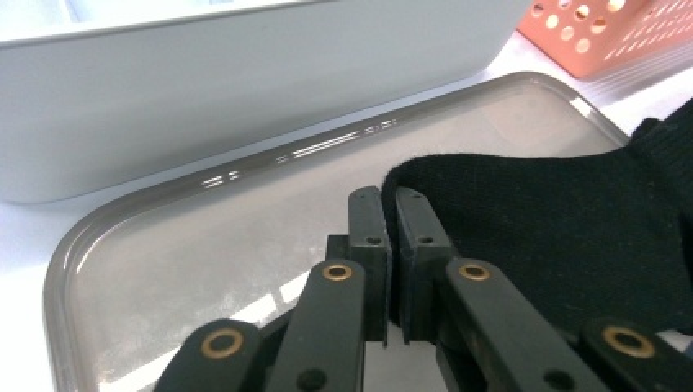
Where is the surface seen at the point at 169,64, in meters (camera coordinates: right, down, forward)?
(-0.059, -0.044, 0.116)

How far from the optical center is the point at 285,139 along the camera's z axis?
0.183 m

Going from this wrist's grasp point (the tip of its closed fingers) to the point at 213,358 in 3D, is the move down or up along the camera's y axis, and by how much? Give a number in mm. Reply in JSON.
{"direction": "down", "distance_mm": 17}

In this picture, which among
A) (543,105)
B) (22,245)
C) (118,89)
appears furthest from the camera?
(543,105)

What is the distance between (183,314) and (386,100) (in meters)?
0.151

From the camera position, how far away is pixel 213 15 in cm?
11.0

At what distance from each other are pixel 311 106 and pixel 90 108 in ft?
0.298

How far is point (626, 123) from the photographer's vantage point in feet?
0.810

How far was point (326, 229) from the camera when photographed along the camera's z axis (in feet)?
0.531

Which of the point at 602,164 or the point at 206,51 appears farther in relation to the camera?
the point at 602,164

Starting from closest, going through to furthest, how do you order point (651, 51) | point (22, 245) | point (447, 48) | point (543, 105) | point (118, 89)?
1. point (118, 89)
2. point (22, 245)
3. point (447, 48)
4. point (543, 105)
5. point (651, 51)

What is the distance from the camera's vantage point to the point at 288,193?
0.169 meters

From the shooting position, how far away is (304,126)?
0.615 feet

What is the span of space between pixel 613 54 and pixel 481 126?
0.429 feet

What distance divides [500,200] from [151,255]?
15.6 centimetres

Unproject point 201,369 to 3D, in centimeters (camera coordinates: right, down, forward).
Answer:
(-2.1, 2.5, 5.1)

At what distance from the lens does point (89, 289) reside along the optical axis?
0.431 ft

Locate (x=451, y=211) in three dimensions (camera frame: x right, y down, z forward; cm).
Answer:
(4.7, 0.7, 16.0)

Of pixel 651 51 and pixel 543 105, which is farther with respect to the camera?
pixel 651 51

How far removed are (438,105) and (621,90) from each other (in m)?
0.163

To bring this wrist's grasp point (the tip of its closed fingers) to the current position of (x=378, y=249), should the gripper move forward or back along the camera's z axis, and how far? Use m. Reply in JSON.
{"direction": "back", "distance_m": 0.035}

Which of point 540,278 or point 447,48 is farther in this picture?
point 447,48

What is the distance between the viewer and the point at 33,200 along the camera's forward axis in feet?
0.459

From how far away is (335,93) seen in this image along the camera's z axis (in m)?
0.177

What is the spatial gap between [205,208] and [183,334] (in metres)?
0.053

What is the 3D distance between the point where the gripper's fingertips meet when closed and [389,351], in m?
0.059

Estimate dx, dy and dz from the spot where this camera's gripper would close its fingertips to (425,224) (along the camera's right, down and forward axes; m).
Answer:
(0.010, -0.001, -0.026)
